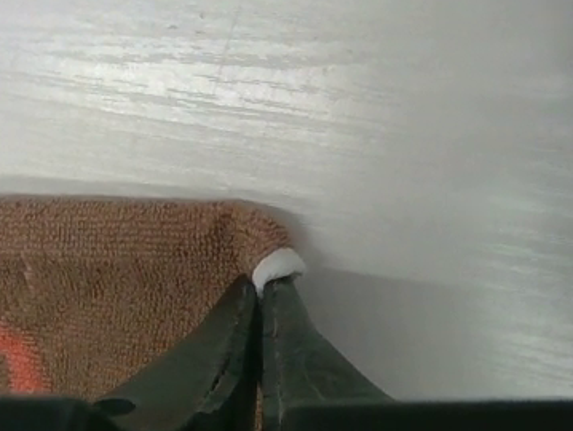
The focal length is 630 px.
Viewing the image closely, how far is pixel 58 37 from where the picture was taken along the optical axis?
0.511 feet

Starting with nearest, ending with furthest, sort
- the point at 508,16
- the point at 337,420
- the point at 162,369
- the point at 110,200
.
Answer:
the point at 337,420
the point at 162,369
the point at 508,16
the point at 110,200

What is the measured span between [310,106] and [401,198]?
0.030 meters

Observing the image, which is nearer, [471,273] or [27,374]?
[471,273]

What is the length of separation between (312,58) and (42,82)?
6.9 centimetres

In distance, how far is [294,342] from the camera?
10.0 centimetres

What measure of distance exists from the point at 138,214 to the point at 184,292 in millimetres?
22

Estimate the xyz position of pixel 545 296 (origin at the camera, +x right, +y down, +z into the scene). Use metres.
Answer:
(0.057, 0.018, 0.140)

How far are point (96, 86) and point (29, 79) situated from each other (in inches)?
0.74

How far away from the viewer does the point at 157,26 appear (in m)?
0.150

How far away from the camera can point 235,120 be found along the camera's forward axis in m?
0.149

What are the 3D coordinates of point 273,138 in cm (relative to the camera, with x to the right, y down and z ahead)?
(-0.3, -1.8, 14.8)

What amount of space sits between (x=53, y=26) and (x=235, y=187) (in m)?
0.061

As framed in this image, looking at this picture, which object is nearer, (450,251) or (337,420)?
(337,420)

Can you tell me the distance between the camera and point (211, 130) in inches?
5.93

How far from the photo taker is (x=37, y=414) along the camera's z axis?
0.034 meters

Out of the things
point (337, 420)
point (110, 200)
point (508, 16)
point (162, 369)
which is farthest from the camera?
point (110, 200)

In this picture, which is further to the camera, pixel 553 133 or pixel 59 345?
pixel 59 345

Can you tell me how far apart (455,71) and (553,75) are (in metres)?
0.020

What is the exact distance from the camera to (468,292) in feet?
0.471

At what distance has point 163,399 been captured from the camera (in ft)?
0.254

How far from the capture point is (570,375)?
0.464 ft

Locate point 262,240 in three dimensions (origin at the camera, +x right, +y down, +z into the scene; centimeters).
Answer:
(-0.6, 0.6, 14.6)
